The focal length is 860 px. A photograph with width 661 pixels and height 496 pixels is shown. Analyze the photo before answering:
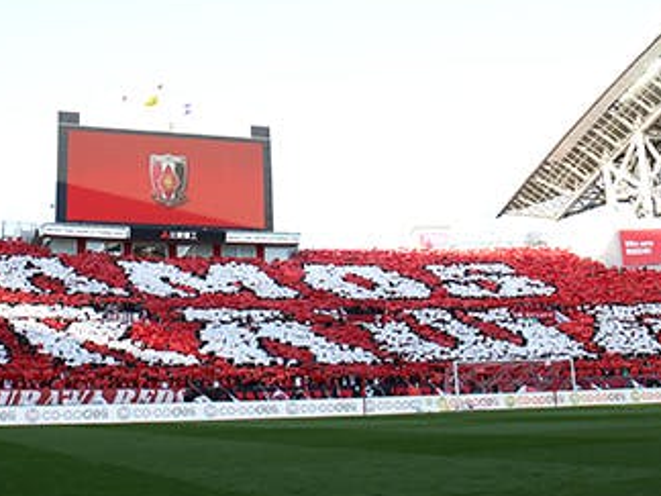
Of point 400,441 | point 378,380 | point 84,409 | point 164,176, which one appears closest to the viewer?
point 400,441

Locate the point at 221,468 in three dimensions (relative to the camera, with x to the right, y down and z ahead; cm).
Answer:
(-167, 334, 1297)

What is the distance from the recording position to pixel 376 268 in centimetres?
5614

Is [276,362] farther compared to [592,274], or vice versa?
[592,274]

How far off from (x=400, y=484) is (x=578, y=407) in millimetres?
27161

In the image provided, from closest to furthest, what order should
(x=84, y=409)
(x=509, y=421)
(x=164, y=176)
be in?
(x=509, y=421) < (x=84, y=409) < (x=164, y=176)

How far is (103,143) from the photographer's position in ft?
150

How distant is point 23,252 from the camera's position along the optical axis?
47.7 metres

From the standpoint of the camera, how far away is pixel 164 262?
4966 cm

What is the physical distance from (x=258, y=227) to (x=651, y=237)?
2710 centimetres

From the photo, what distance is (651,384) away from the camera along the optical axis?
4112 cm

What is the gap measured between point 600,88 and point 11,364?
131 feet

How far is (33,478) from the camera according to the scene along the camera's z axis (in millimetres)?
11721

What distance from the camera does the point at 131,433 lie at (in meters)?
23.6

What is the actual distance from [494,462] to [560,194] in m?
59.9

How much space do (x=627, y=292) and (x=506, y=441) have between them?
1565 inches

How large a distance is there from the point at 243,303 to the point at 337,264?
10.4 meters

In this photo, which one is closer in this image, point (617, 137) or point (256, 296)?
point (256, 296)

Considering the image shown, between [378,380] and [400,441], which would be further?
[378,380]

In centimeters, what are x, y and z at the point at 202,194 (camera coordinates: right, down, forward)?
(-724, -300, 4790)

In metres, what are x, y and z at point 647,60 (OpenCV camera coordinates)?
(18.68, -11.21, 53.45)

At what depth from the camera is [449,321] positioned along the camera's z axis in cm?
4908

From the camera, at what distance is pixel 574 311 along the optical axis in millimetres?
51639
